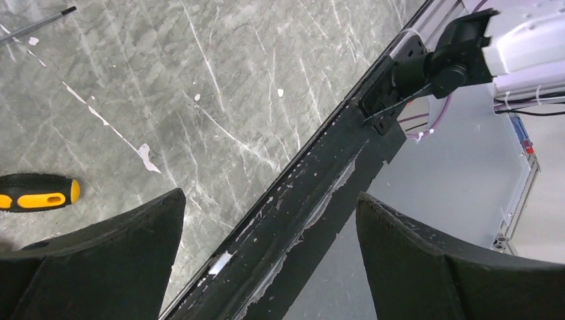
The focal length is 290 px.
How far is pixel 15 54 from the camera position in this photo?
0.778ft

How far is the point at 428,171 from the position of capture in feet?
1.704

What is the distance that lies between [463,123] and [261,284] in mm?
518

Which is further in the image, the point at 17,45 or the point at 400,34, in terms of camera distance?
the point at 400,34

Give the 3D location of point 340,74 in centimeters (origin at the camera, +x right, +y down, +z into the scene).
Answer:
(8.6, -12.8, 42.0)

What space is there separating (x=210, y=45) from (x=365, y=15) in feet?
0.875

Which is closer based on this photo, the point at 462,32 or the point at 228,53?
the point at 228,53

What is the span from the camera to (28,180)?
0.728 feet

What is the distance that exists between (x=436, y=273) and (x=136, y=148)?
0.281 metres

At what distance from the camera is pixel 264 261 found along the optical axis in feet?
1.141

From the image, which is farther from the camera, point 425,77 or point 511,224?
point 511,224

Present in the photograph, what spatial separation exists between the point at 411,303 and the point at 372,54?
0.440m

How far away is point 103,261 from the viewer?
0.080 metres

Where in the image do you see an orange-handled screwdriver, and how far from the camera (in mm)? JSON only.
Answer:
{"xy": [36, 192], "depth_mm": 220}

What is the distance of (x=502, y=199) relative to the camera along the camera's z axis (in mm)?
672

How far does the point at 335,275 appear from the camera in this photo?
1.323 feet

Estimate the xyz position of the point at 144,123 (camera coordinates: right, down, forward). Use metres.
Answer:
(-0.137, -0.038, 0.286)

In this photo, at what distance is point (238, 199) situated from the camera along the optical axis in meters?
0.336
